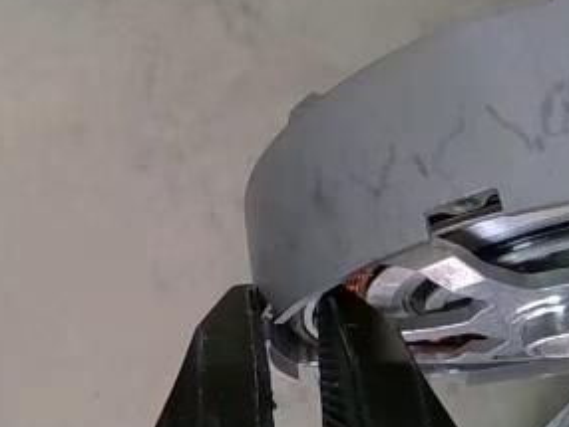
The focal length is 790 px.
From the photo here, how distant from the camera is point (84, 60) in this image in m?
0.241

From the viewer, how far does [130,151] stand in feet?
0.771

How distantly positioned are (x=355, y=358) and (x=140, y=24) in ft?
0.586

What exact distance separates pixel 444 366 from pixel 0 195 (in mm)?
172

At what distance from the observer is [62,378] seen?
0.779ft

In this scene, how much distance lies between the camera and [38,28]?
0.246 meters

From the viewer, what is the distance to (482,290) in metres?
0.103

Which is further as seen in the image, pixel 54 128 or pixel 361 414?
pixel 54 128

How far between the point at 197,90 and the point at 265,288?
144mm

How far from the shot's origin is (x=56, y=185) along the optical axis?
0.242 meters

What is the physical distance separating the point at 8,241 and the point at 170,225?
0.192 ft

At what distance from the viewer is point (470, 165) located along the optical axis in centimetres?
7.4

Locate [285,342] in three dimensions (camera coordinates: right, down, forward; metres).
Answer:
(0.000, 0.016, 0.099)

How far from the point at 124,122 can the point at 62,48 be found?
0.034 metres

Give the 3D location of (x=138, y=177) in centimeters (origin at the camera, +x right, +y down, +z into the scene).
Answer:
(-4.5, -1.1, 23.4)

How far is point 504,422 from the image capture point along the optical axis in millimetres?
187

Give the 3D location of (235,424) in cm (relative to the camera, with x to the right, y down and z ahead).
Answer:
(-0.5, 1.9, 7.2)

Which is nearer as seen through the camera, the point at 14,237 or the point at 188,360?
the point at 188,360

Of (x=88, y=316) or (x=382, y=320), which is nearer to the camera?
(x=382, y=320)

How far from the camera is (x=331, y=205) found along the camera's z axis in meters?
0.083
